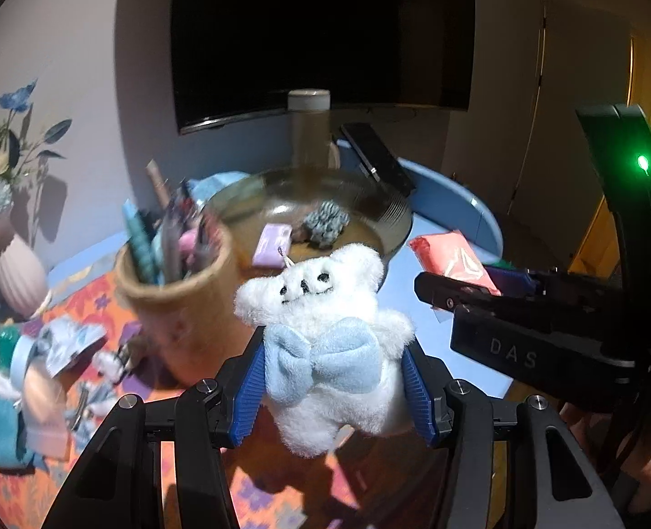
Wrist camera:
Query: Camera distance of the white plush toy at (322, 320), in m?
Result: That's 0.105m.
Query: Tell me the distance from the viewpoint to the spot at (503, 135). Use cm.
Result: Maybe 149.7cm.
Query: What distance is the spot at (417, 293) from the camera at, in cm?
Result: Its depth is about 16.2cm.
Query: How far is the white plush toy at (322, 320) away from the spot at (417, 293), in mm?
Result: roughly 80mm
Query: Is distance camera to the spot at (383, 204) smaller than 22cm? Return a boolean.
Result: False
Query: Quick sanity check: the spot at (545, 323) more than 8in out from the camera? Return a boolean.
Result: False
